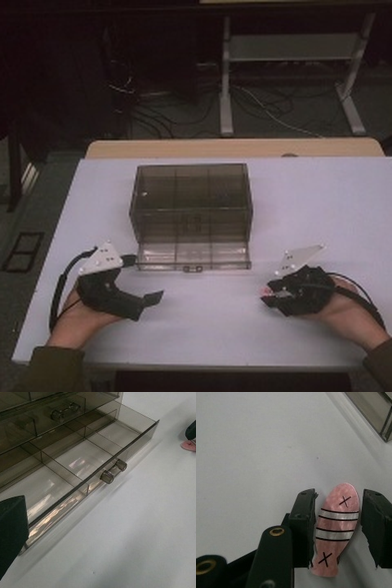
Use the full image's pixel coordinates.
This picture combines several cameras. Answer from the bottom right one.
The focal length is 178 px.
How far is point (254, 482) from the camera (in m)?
0.122
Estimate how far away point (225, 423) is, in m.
0.141
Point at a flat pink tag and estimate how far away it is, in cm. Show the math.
Pixel: (336, 528)
Edge pixels: (314, 574), (352, 485)
Size in the image = √((352 − 314)² + (574 − 485)²) = 97 px
True size ≈ 5.2 cm
Depth = focal length × true size ÷ size in the image = 178 × 5.2 ÷ 97 = 9.5 cm
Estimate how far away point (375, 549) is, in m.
0.075
